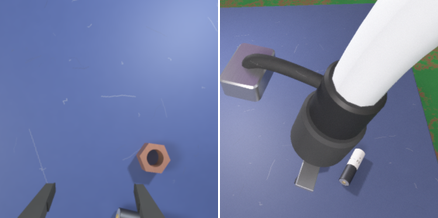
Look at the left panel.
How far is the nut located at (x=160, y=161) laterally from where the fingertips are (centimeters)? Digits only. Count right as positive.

+7.3

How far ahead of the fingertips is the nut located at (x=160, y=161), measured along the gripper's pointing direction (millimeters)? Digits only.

95

